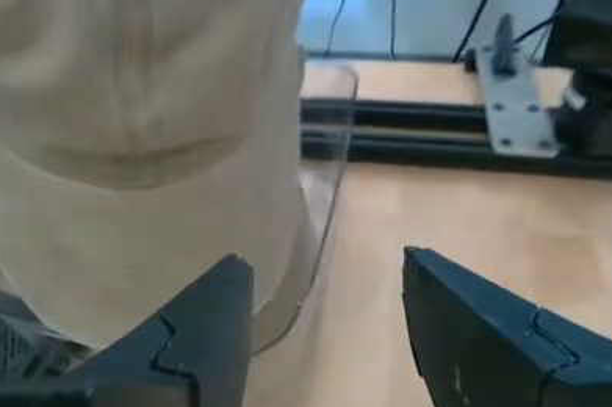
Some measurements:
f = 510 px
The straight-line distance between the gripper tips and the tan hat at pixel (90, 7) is 9.3 centimetres.
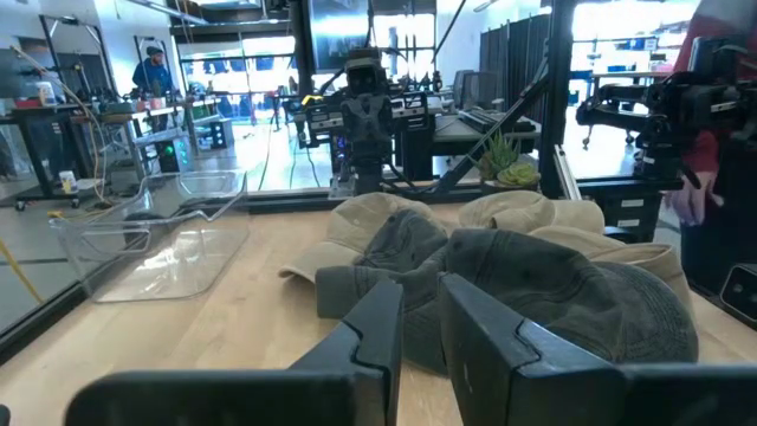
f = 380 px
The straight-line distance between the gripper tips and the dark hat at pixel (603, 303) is 24.7 centimetres.
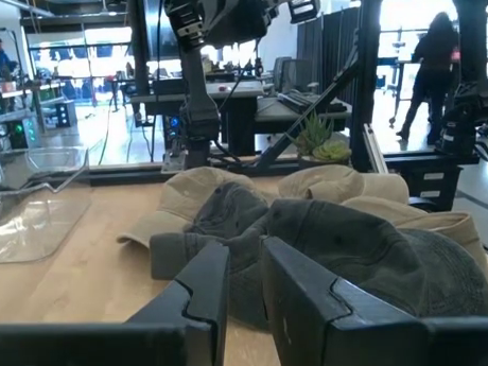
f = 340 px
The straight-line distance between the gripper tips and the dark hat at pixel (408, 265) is 24.8 centimetres.
